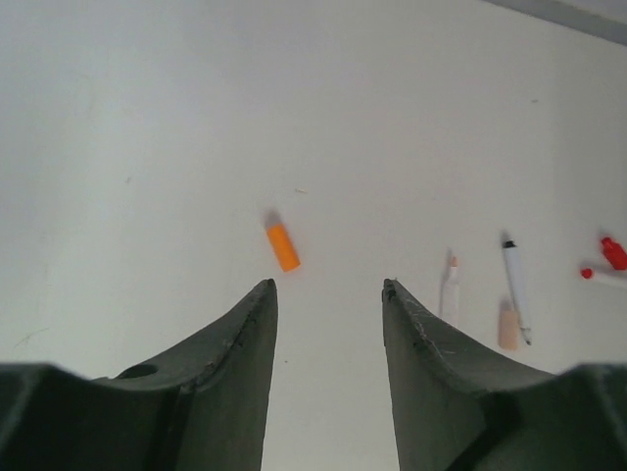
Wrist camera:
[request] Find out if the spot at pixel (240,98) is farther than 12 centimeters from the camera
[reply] Yep
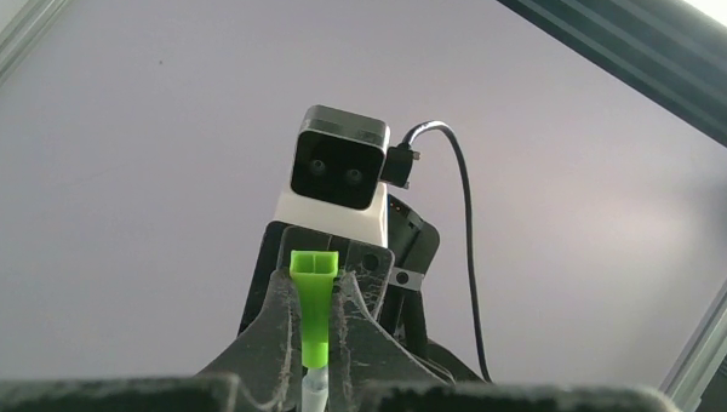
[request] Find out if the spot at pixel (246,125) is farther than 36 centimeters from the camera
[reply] Yep
